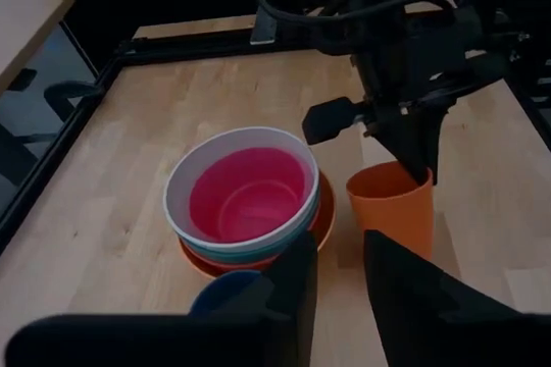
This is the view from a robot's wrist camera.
Sliding a ruler held flat across the picture from its bottom edge upward, which of the orange cup located at (392,204) or the blue cup located at (229,284) does the ruler reach first? Answer: the blue cup
If the orange cup located at (392,204) and the blue cup located at (229,284) traded places in a tray, with the orange cup located at (392,204) moving to where the blue cup located at (229,284) is, which way in the image would the orange cup located at (392,204) move, left or right? Answer: left
Once the picture is given a quarter turn to the right, is the blue cup located at (229,284) positioned lower or higher than the orange cup located at (392,204)? Answer: higher
